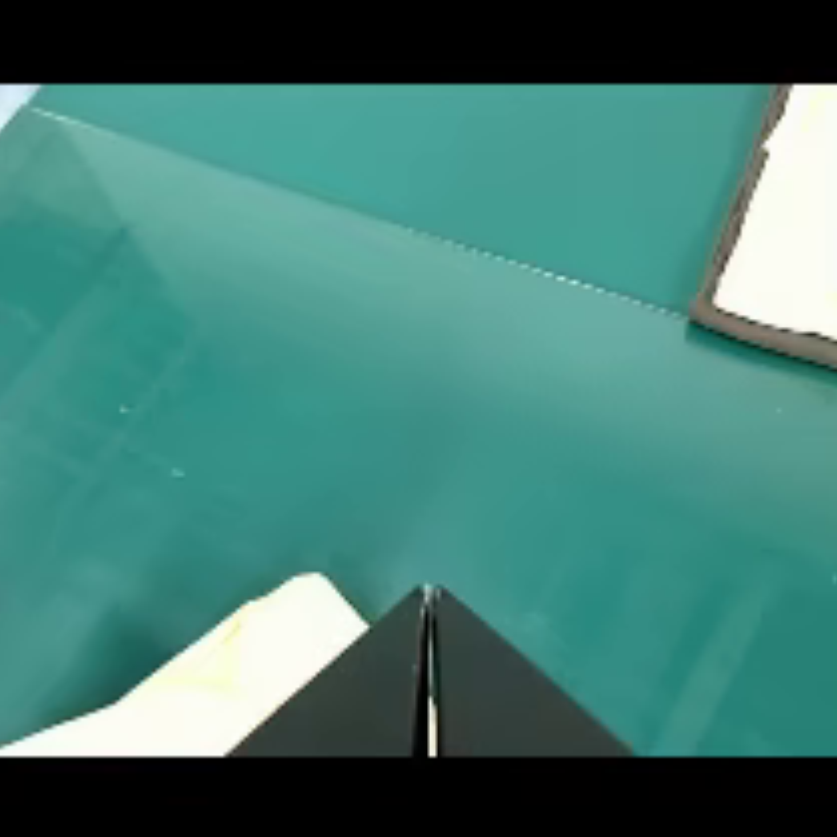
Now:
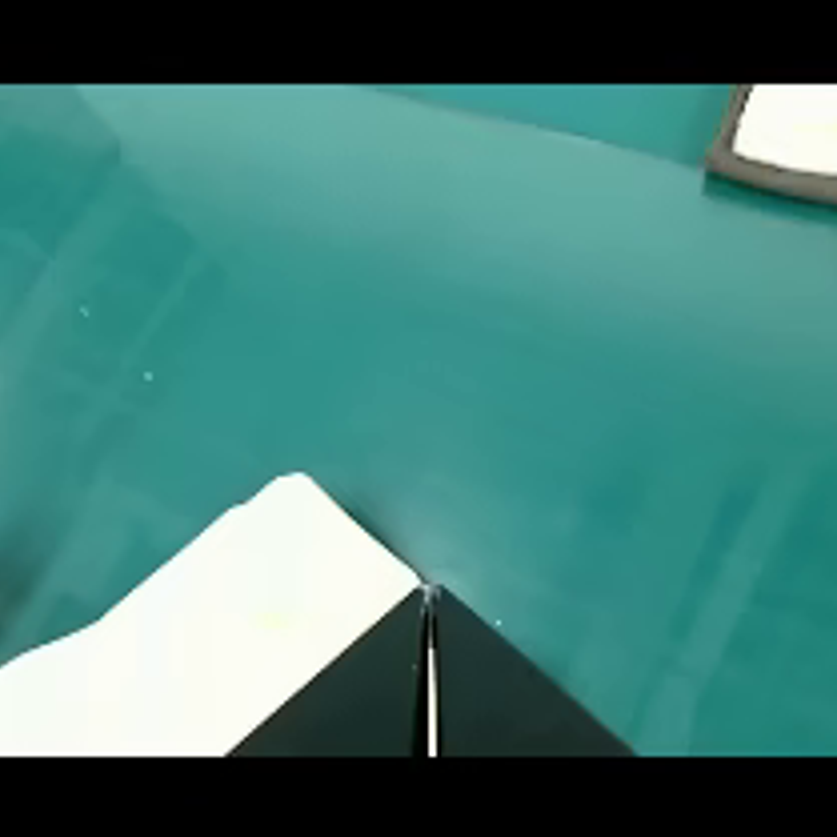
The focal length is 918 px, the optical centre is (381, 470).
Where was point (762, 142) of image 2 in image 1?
[739, 298]
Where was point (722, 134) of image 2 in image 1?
[703, 290]
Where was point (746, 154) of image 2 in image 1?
[724, 307]
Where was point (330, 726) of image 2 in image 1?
on the gripper
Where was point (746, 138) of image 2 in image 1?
[725, 294]
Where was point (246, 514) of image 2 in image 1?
[265, 600]
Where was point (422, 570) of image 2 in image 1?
hidden
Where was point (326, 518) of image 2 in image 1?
[338, 608]
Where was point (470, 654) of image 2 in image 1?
on the gripper
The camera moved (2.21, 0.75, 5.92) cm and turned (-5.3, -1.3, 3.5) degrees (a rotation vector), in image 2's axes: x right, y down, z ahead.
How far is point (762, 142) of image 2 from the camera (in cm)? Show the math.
In image 1: (739, 298)
Lens distortion: small
With the camera's turn undone = (739, 298) rotated by (5.3, 1.3, -3.5) degrees = (758, 183)
Disparity in y = 183 - 142 = 41 px
Pixels from centre = 183 - 470 = -287 px
Depth = (focal length * move down - pixels from centre * move ahead) / disparity = (918 * 0.75 - (-287) * 5.92) / 41 = (688.5 - (-1699.04)) / 41 = 2387.54 / 41 = 58.2 cm
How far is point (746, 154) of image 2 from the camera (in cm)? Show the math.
In image 1: (724, 307)
Lens distortion: small
With the camera's turn undone = (724, 307) rotated by (5.3, 1.3, -3.5) degrees = (742, 194)
Disparity in y = 194 - 154 = 40 px
Pixels from centre = 194 - 470 = -276 px
Depth = (focal length * move down - pixels from centre * move ahead) / disparity = (918 * 0.75 - (-276) * 5.92) / 40 = (688.5 - (-1633.92)) / 40 = 2322.42 / 40 = 58.1 cm
